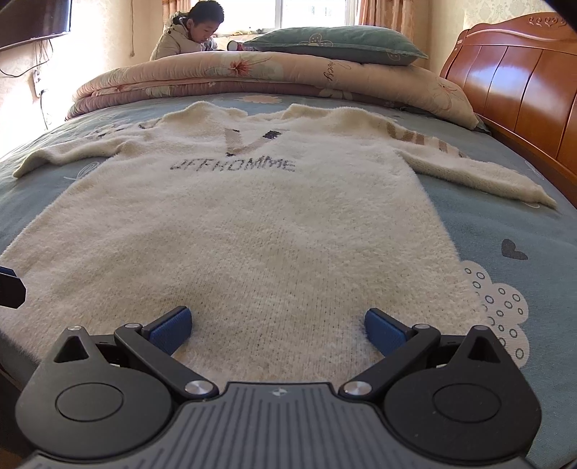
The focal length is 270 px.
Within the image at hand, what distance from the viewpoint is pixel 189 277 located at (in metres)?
0.168

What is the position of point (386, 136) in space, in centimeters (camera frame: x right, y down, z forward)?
(18.8, -19.7, 41.9)

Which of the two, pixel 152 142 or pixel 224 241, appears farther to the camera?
pixel 152 142

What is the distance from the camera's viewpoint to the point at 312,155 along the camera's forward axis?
0.325 metres

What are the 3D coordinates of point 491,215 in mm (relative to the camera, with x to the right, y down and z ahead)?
(267, -41, 258)

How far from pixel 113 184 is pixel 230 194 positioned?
0.530ft

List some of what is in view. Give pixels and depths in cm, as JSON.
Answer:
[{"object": "seated person", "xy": [188, 32], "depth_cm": 104.0}]

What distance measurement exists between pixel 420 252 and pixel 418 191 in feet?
0.304

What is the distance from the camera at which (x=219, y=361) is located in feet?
0.416

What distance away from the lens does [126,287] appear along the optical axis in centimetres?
16.1

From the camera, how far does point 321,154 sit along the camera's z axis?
1.086 feet

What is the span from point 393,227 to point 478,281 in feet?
0.299

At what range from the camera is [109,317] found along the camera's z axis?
5.63 inches

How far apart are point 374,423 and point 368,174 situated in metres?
0.281

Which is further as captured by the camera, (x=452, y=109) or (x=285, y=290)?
(x=452, y=109)

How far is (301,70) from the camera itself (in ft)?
2.571

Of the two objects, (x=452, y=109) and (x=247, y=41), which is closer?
(x=452, y=109)

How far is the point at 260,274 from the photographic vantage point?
0.565 feet
